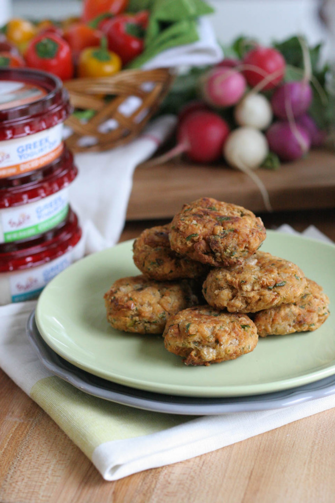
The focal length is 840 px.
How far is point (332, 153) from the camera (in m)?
0.840
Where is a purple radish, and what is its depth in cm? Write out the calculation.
Pixel: (223, 86)
Opposite edges: (202, 91), (246, 82)
Apparent span = sqrt((246 - 202)^2 + (91 - 82)^2) = 45 px
True span: about 4.4 cm
Distance = focal length * true span / apparent span = 840 * 4.4 / 45 = 82.1 cm
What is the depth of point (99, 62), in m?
0.810
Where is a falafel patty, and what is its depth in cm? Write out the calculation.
Pixel: (255, 284)
Opposite edges: (203, 292), (304, 277)
Apparent span = sqrt((304 - 203)^2 + (292 - 277)^2) = 102 px
True span: about 6.9 cm
Distance = focal length * true span / apparent span = 840 * 6.9 / 102 = 56.8 cm
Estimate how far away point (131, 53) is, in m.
0.842
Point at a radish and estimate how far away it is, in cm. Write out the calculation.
Pixel: (247, 155)
Opposite edges: (237, 128), (268, 210)
Apparent span = sqrt((268 - 237)^2 + (210 - 128)^2) = 88 px
True span: about 8.5 cm
Distance = focal length * true span / apparent span = 840 * 8.5 / 88 = 81.1 cm
